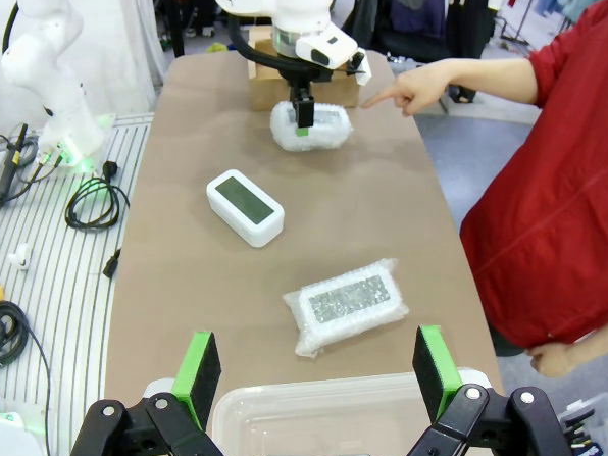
Question: Could you estimate how much farther the spot at (115, 54) is from the camera than the spot at (231, 357) in cm? Roughly is fine. Tell me briefly.
Answer: 114 cm.

Question: Could you estimate how much farther the spot at (393, 42) is from the camera than the spot at (295, 172) in cm? Roughly is fine. Tell me briefly.
Answer: 131 cm.

Question: Could you estimate how much farther the spot at (495, 41) is from the camera than the spot at (138, 281) in cm? Roughly is fine. Tell me briefly.
Answer: 257 cm.

Question: Could you estimate how much farther the spot at (292, 147) is from the camera than the tub at pixel (320, 419) in cm? Roughly is fine. Tell me briefly.
Answer: 25 cm.

Question: Judging from the image, how far is the spot at (231, 357) from the tub at pixel (320, 419) in cm? Roughly is fine. Tell me briefly.
Answer: Around 15 cm.

Question: Work out how far the spot at (138, 281) is from the spot at (292, 147). In cm, please. Roughly is fine. Tell me briefly.
Answer: About 37 cm apart.

Question: Next, the distance between the spot at (295, 172) and the spot at (393, 42). In cm, please. Roughly is fine. Tell me briefly.
Answer: Close to 175 cm.

